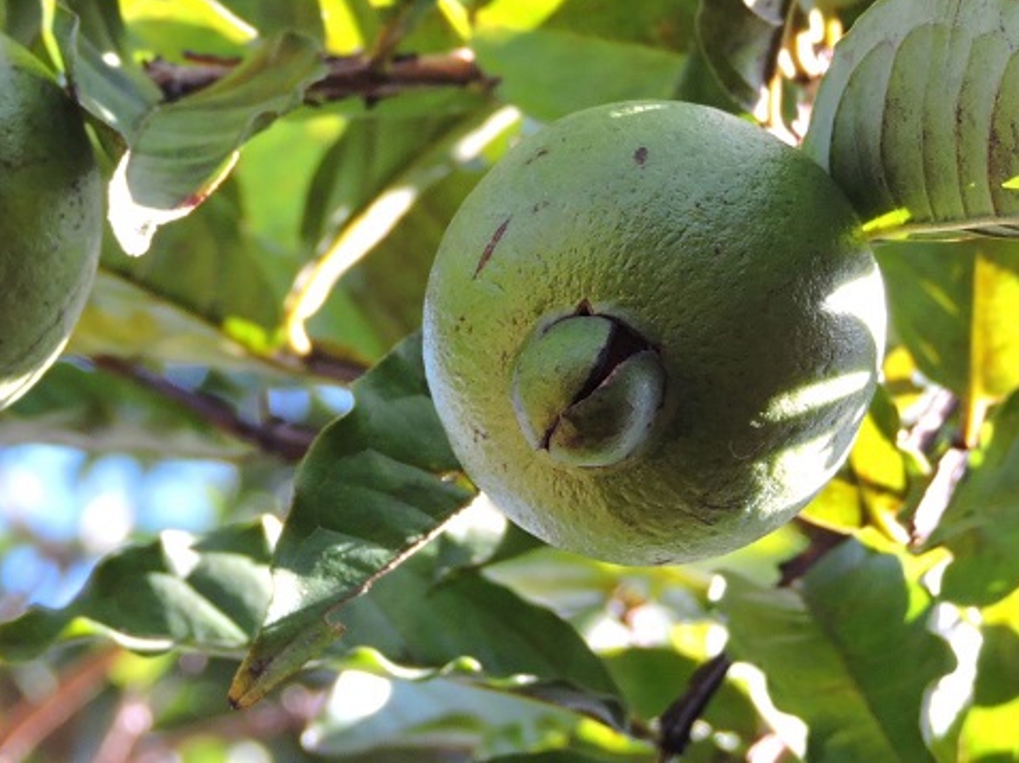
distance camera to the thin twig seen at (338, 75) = 46.8 centimeters
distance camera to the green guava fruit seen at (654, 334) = 33.9 centimeters
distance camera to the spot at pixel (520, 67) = 45.7 centimeters
